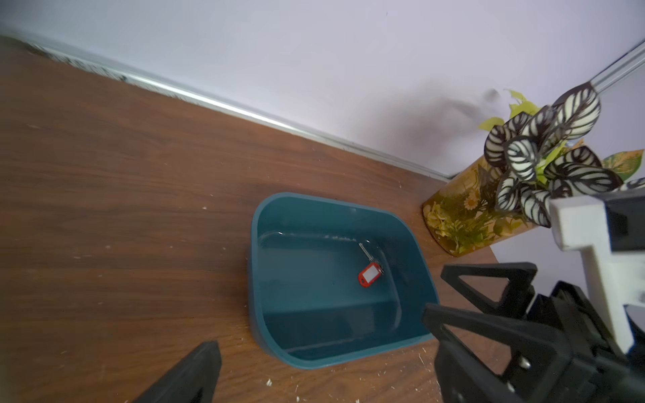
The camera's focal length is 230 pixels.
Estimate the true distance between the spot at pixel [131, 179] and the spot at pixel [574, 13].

68.6 cm

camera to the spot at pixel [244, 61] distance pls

34.3 cm

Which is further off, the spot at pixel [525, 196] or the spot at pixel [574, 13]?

the spot at pixel [574, 13]

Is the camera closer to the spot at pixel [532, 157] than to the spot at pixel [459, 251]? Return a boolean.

true

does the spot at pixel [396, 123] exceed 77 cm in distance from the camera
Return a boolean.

false

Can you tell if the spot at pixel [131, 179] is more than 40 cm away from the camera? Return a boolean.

false

